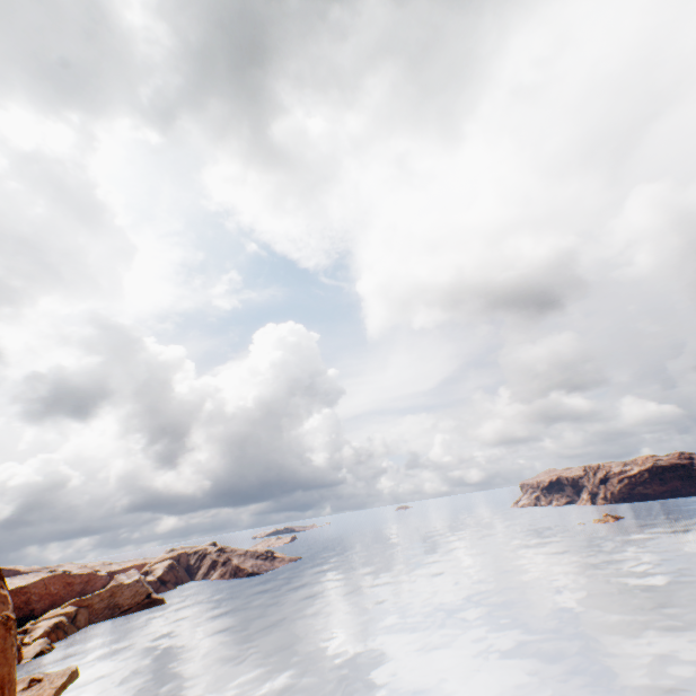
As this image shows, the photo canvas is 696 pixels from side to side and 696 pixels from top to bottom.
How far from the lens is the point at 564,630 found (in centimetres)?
4350

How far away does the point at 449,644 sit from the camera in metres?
44.8

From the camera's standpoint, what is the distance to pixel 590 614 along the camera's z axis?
46628 mm

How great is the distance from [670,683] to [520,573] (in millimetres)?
42398

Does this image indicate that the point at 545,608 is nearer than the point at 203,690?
No

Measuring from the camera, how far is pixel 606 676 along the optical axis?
109 feet

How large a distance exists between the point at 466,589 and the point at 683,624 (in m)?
32.8

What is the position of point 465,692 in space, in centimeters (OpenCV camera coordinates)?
(1111, 3265, 3440)

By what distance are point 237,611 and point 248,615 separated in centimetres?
557

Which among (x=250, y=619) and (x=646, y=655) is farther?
(x=250, y=619)

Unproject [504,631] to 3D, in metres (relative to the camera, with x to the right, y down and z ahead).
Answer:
(19.87, 36.01, 45.95)

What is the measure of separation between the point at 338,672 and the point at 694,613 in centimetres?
4205

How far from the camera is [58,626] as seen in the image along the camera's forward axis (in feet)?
257

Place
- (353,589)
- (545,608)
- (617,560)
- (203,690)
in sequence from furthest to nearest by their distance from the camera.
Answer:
(353,589), (617,560), (545,608), (203,690)

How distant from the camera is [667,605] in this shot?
149 ft

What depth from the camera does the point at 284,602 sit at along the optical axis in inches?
3047

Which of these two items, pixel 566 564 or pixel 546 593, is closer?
pixel 546 593

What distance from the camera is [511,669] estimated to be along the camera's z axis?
36844mm

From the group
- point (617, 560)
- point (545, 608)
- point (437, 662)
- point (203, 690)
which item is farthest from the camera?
point (617, 560)

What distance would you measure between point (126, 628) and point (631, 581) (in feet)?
317

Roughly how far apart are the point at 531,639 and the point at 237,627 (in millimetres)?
50307

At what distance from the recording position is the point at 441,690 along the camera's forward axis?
35.2 meters

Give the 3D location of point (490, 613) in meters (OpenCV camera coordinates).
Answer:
(20.64, 38.64, 52.63)
